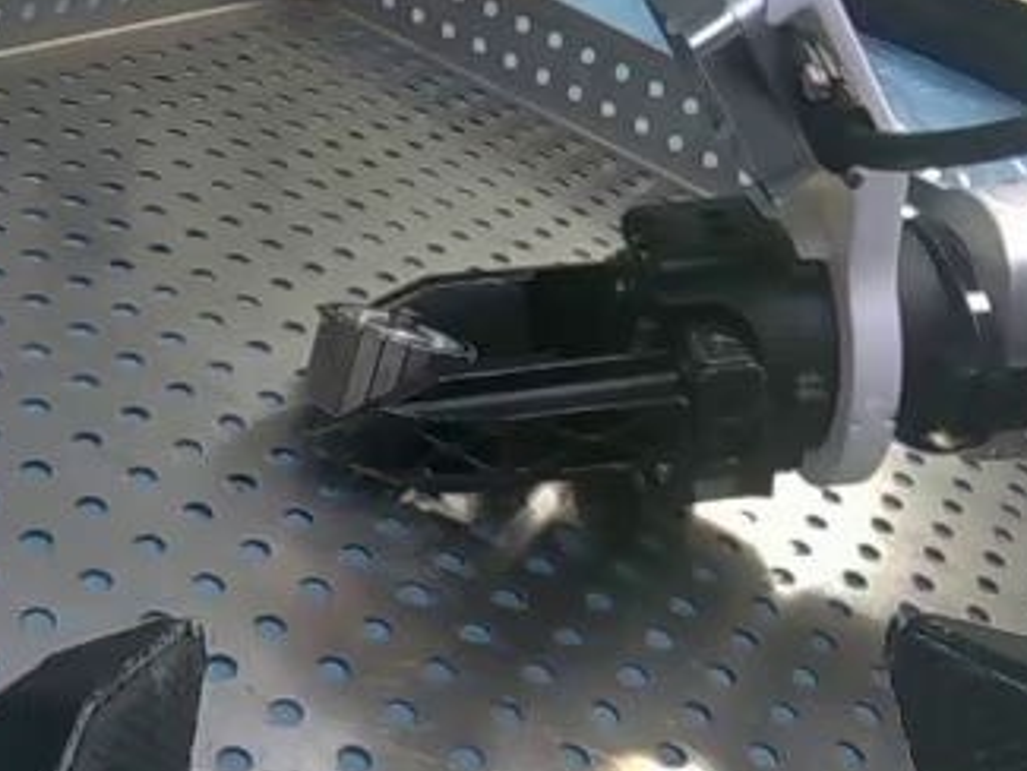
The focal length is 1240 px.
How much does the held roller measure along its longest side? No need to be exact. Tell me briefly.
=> That's around 4 centimeters.
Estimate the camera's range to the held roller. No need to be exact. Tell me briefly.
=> About 26 centimeters.
